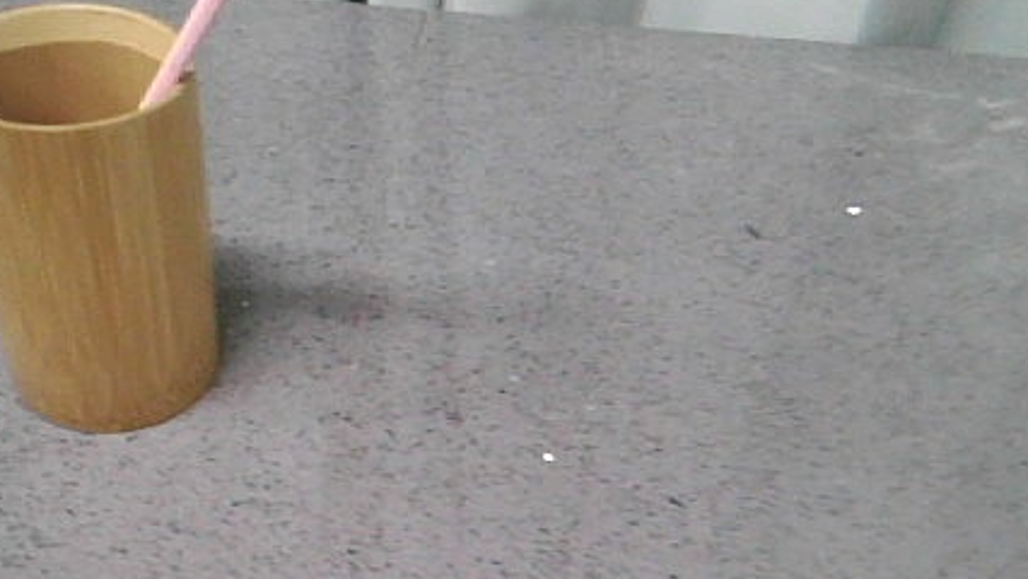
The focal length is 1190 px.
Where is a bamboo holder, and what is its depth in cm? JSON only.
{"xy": [80, 182], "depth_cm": 35.6}
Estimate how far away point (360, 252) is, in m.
0.521
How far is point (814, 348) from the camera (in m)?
0.485
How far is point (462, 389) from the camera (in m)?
0.460
